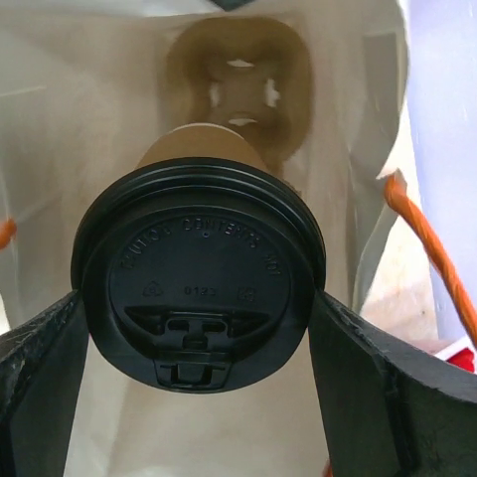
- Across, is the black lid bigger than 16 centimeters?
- No
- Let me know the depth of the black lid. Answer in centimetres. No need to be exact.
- 14 centimeters or so.
